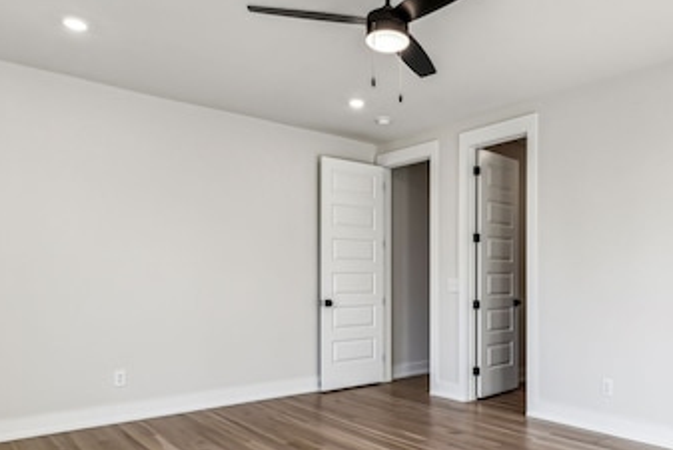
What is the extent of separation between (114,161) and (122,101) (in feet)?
1.67

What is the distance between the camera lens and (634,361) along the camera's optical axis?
11.8 feet

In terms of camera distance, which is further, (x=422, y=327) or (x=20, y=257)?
(x=422, y=327)

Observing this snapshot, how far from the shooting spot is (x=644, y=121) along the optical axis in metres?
3.74

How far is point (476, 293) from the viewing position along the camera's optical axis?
16.7 feet

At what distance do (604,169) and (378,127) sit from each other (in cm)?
247

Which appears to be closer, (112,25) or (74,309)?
(112,25)

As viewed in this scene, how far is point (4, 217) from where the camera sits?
4436 millimetres

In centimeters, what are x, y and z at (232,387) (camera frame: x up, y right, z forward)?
(-158, -96, 523)

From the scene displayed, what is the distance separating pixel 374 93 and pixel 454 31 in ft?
4.27

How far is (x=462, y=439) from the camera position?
12.4 ft

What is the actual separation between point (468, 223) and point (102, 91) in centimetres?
332

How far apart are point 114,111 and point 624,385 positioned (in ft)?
15.2

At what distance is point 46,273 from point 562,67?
4.21m

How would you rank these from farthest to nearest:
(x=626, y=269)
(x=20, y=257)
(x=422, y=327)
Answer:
1. (x=422, y=327)
2. (x=20, y=257)
3. (x=626, y=269)

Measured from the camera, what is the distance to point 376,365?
19.8ft

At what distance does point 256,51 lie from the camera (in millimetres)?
3990

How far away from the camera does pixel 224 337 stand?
5.27 metres

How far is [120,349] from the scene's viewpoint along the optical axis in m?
4.76

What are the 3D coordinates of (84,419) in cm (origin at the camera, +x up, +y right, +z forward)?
(-158, -197, 452)

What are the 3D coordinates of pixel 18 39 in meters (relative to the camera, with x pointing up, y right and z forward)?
(1.18, -2.03, 4.10)

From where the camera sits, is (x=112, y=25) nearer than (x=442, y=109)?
Yes

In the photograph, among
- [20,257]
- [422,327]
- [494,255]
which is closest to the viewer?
[20,257]
